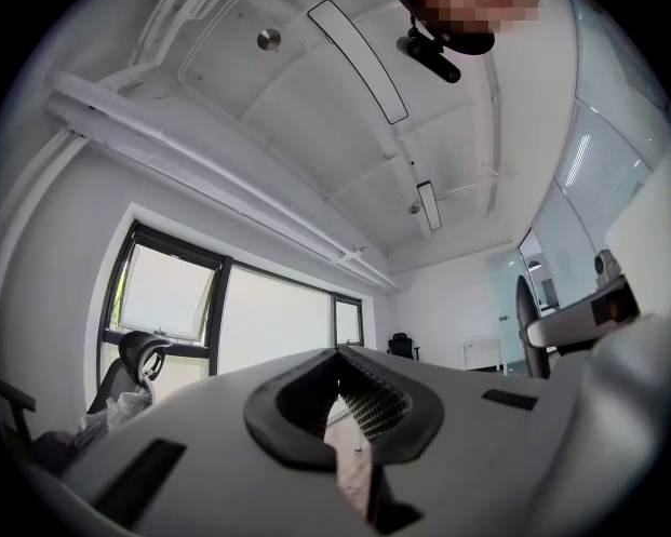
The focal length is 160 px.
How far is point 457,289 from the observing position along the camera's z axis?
2998 mm

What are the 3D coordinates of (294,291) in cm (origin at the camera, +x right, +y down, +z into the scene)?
(-54.0, 29.9, 209.5)

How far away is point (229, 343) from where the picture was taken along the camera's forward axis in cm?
127.5

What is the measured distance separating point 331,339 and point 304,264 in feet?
4.131

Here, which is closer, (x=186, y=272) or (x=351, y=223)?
(x=186, y=272)

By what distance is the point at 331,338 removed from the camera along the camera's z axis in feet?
7.715

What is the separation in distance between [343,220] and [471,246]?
116.92 inches

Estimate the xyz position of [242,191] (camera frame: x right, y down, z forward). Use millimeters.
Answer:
(-681, -564, 1037)

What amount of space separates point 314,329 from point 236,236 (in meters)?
1.570

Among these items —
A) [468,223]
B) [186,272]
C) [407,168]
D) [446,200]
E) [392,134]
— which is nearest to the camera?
[186,272]

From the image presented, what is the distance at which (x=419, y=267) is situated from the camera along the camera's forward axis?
3649 millimetres

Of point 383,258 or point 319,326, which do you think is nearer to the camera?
point 319,326

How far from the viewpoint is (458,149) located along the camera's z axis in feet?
5.867

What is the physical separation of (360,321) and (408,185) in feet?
8.582

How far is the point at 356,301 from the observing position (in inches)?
122.36

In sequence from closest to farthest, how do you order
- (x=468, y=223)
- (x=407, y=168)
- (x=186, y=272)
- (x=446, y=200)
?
1. (x=186, y=272)
2. (x=407, y=168)
3. (x=446, y=200)
4. (x=468, y=223)

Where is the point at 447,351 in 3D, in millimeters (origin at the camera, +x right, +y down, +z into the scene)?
(2288, 1699, 2728)

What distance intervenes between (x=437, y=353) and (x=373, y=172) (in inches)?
140.69

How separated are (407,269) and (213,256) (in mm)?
3842

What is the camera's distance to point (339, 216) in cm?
266.5

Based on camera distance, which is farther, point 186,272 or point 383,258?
point 383,258

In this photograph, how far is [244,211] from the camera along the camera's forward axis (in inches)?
44.45

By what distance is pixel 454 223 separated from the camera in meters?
3.413
